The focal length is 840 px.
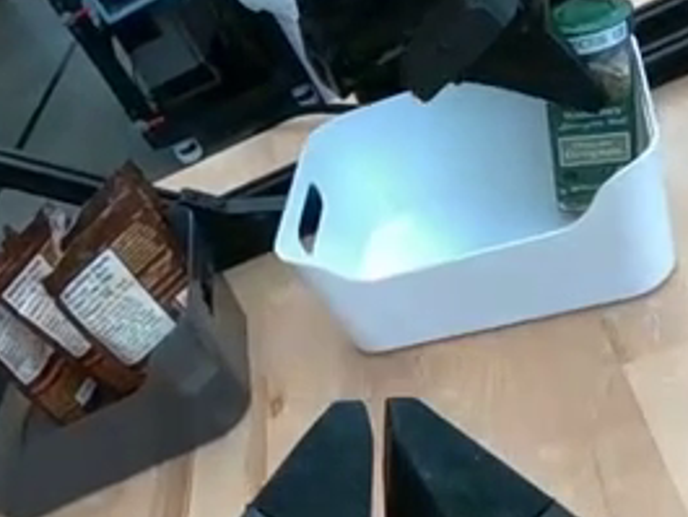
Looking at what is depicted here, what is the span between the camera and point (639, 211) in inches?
15.34

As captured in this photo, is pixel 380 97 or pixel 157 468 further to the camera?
pixel 380 97

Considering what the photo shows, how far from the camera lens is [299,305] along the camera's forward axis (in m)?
0.54

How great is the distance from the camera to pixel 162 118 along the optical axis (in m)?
2.78

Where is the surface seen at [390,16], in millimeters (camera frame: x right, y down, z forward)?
(26, -142, 502)

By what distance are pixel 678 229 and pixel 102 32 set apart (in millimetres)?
2446

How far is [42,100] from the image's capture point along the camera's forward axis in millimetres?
3825

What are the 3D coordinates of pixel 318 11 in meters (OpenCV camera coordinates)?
(-0.016, -0.144, 0.496)

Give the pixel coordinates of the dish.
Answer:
(458, 245)

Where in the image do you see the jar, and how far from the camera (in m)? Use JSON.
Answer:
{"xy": [593, 151], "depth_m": 0.443}

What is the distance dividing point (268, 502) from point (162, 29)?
2715mm

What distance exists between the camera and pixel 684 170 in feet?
1.57

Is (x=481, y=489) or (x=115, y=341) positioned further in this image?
(x=115, y=341)

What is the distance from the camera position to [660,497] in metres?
0.34

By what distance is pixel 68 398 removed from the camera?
1.735 ft

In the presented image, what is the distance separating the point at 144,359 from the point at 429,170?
0.679ft

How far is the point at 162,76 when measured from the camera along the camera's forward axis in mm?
2710

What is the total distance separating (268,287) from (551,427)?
0.24m

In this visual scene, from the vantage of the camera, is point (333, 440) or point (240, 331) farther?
point (240, 331)
